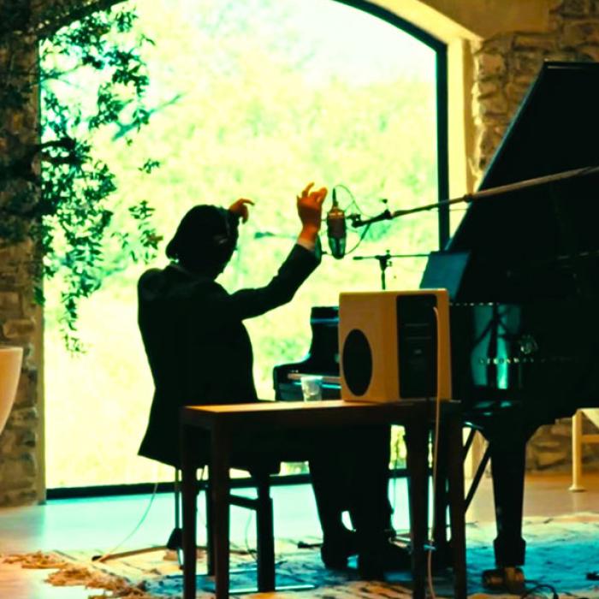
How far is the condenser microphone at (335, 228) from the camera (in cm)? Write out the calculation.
Opposite edges: (334, 188), (338, 259)
True size parallel to the image plane ≈ 24.1 cm
Size in the image = √((338 − 334)² + (259 − 188)²) = 71 px
Focal length ≈ 1470 px
Distance = focal length × true size / size in the image = 1470 × 24.1 / 71 = 499.0 cm
